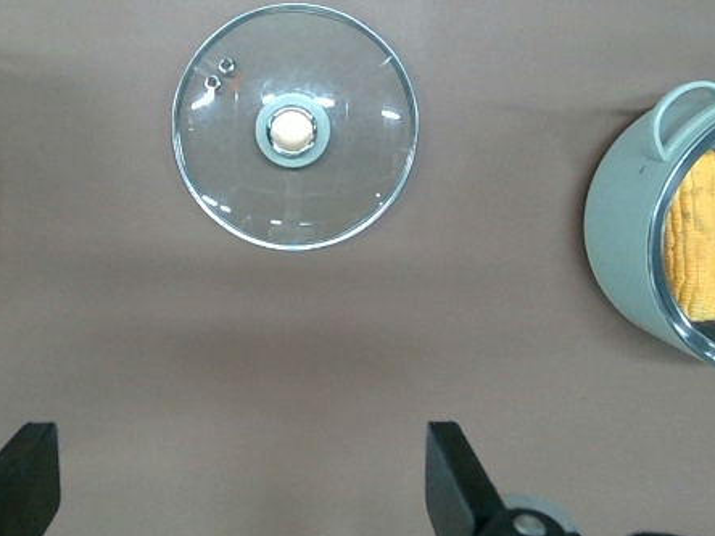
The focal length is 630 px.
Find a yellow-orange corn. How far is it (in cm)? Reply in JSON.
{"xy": [694, 221], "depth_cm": 54.8}
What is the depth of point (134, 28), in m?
0.605
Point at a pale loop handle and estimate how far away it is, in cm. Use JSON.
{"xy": [662, 148], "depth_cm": 49.9}
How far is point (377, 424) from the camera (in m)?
0.651
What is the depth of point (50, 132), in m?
0.619
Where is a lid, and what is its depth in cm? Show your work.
Position in the image: (295, 119)
Edge pixels: (295, 5), (295, 250)
Apparent size = 250 - 5 = 245 px
Actual size ≈ 23.9 cm
Depth = focal length · actual size / apparent size = 630 · 23.9 / 245 = 61.5 cm
